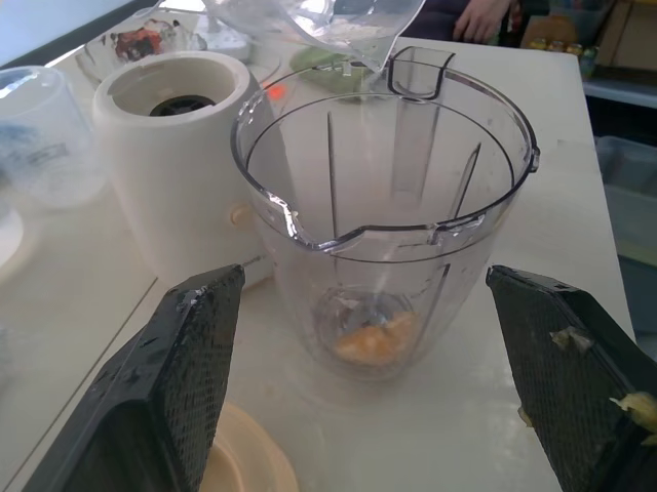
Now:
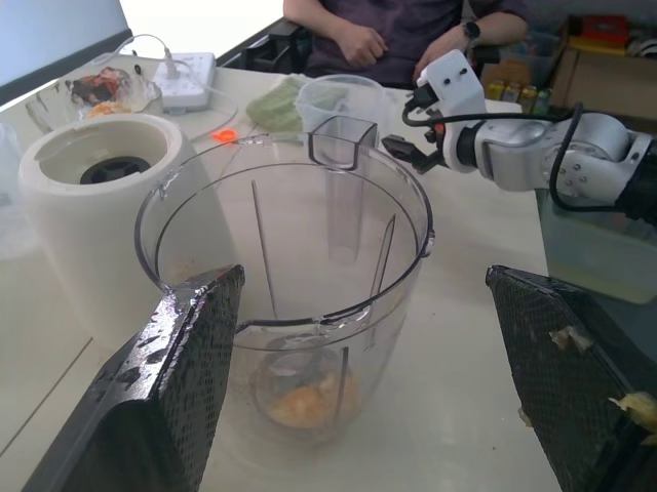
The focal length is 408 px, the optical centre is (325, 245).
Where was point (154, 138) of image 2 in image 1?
[220, 75]
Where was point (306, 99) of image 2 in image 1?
[352, 49]
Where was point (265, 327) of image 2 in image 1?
[380, 231]
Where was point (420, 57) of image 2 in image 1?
[461, 13]
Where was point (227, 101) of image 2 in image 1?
[270, 54]
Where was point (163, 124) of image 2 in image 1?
[230, 60]
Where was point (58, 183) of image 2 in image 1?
[132, 115]
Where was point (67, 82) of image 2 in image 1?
[112, 35]
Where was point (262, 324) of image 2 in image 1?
[377, 228]
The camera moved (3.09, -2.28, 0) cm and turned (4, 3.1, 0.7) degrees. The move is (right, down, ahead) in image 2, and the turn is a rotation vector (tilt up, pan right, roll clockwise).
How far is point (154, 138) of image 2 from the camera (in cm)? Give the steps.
In image 1: (220, 75)
Lens distortion: small
With the camera's turn undone = (220, 75) rotated by (-4, -3.1, -0.7) degrees = (197, 107)
Shift in x = 197 − 154 = 43 px
Pixels from centre = 197 − 325 = -128 px
Depth = (focal length × move right − pixels from centre × move ahead) / shift = (408 × 3.09 − (-128) × 0) / 43 = (1260.72 − 0) / 43 = 1260.72 / 43 = 29.3 cm
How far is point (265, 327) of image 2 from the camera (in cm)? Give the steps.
In image 1: (380, 231)
Lens distortion: small
With the camera's turn undone = (380, 231) rotated by (-4, -3.1, -0.7) degrees = (358, 259)
Shift in x = 358 − 265 = 93 px
Pixels from centre = 358 − 325 = 33 px
Depth = (focal length × move right − pixels from centre × move ahead) / shift = (408 × 3.09 − 33 × 0) / 93 = (1260.72 − 0) / 93 = 1260.72 / 93 = 13.6 cm
